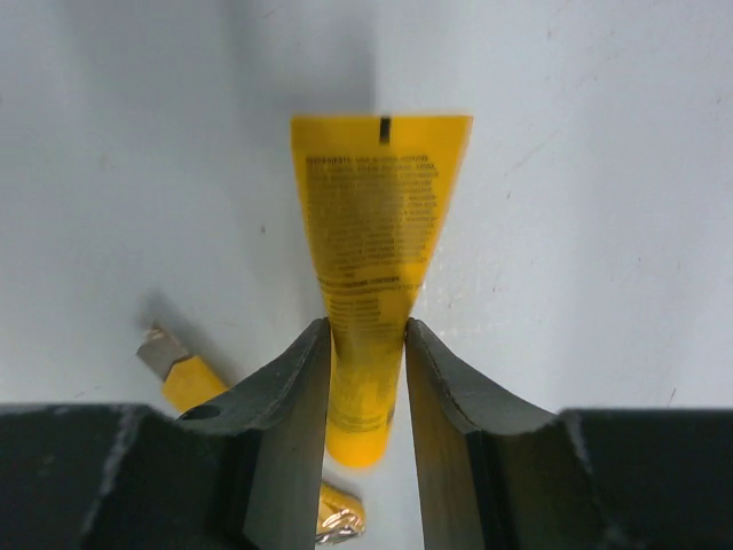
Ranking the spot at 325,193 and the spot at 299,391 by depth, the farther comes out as the spot at 325,193.
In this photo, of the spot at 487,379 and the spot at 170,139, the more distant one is the spot at 170,139.
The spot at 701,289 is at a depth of 23.4 centimetres.
